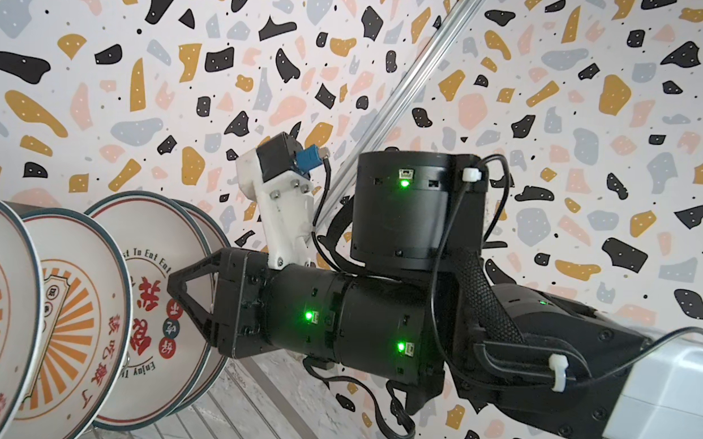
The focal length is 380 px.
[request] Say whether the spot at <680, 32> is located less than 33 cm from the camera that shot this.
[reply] no
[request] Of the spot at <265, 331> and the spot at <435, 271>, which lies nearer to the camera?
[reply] the spot at <435, 271>
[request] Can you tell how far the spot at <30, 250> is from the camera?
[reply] about 19.0 cm
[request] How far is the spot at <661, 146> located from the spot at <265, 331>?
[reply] about 71.4 cm
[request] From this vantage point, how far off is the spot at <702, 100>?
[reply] about 69.1 cm
